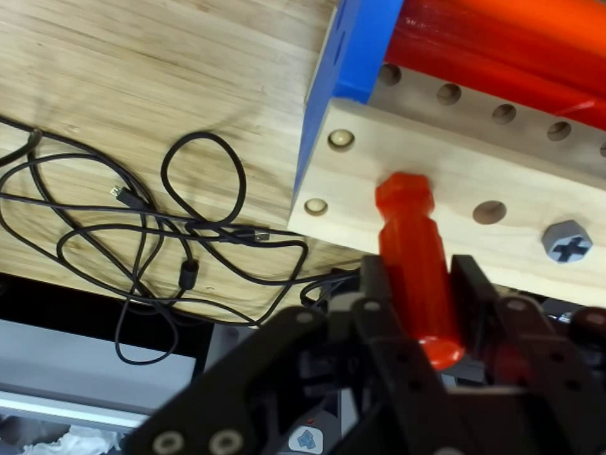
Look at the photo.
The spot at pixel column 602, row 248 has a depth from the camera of 0.215m.
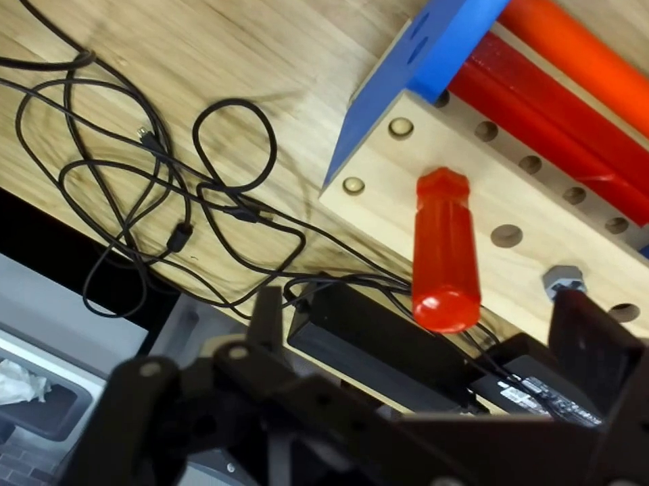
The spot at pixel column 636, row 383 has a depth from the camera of 0.098m.
